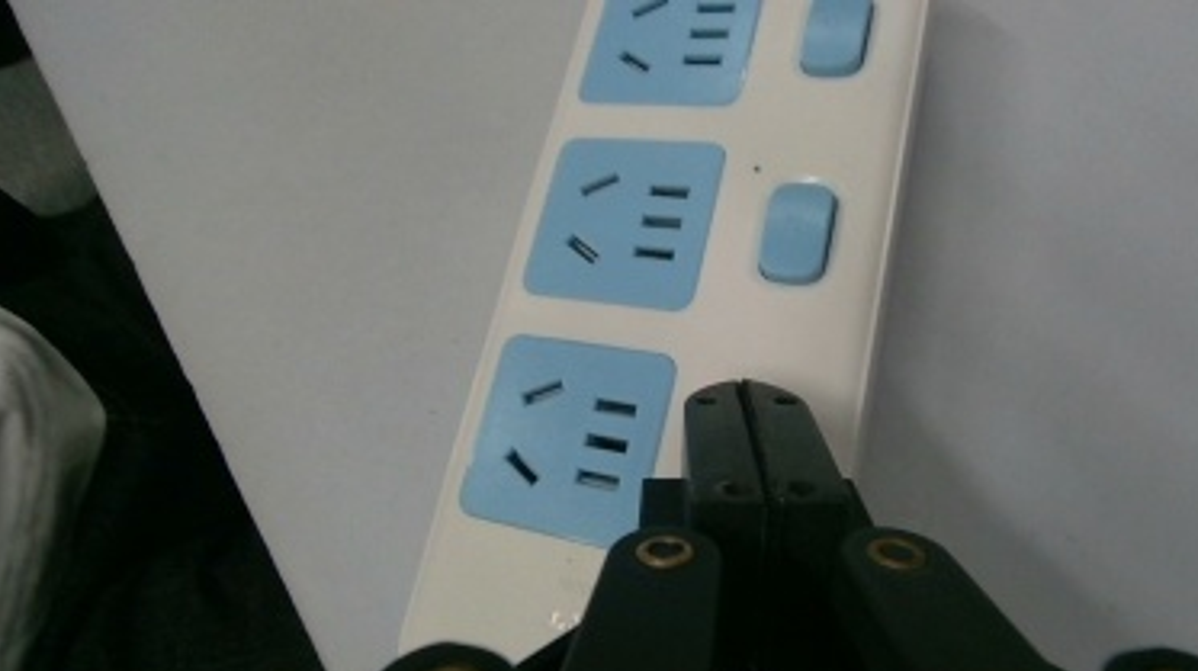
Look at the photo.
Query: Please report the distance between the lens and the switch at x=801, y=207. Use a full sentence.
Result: Along the camera's viewing axis, the switch at x=801, y=207 is 121 millimeters out.
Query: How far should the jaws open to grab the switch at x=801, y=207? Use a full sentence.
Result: The span of the switch at x=801, y=207 from edge to edge is 11 millimeters.
